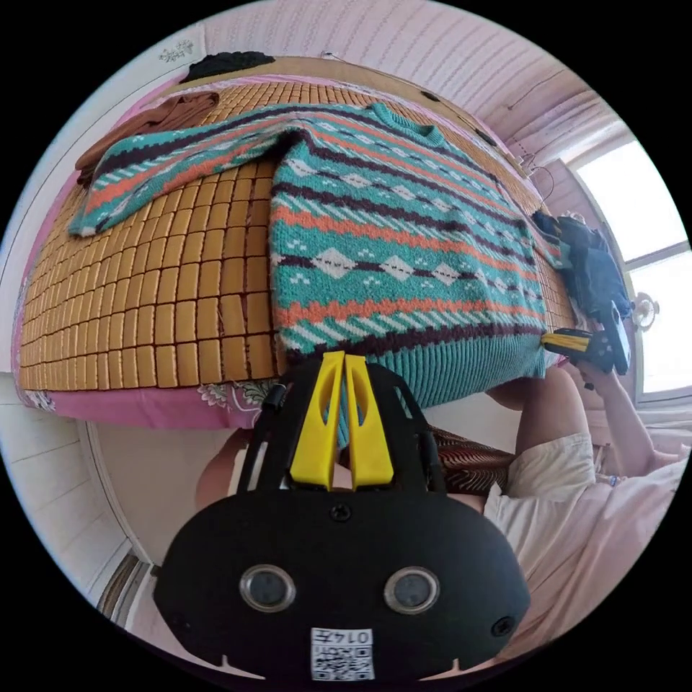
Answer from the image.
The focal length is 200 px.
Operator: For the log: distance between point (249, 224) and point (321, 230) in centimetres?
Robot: Approximately 7.6 centimetres.
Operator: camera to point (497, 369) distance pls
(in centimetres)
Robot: It's about 25.9 centimetres away.
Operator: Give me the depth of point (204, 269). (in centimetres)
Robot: Close to 15.2 centimetres.
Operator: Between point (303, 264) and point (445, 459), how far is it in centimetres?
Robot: They're about 38.0 centimetres apart.
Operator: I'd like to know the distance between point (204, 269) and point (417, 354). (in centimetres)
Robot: approx 22.4 centimetres
